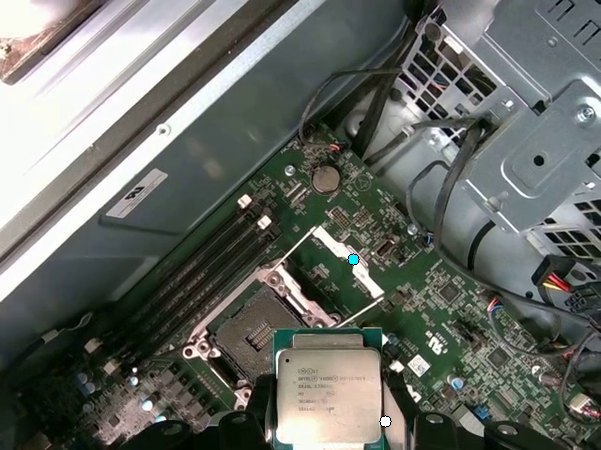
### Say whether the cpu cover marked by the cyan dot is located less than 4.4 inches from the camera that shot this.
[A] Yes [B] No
[B]

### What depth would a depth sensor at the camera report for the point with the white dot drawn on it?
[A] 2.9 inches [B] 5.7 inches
[B]

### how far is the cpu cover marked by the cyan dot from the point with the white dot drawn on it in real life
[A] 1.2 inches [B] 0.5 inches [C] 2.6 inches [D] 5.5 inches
[D]

